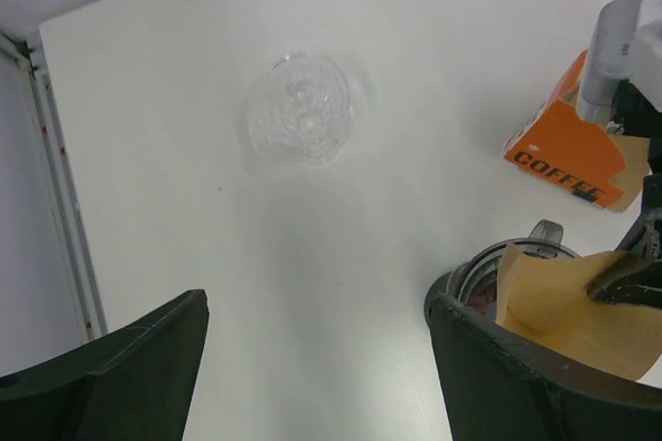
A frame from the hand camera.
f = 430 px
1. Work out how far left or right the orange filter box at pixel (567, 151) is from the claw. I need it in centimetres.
25.2 centimetres right
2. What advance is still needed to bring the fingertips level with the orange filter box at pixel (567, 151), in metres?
0.274 metres
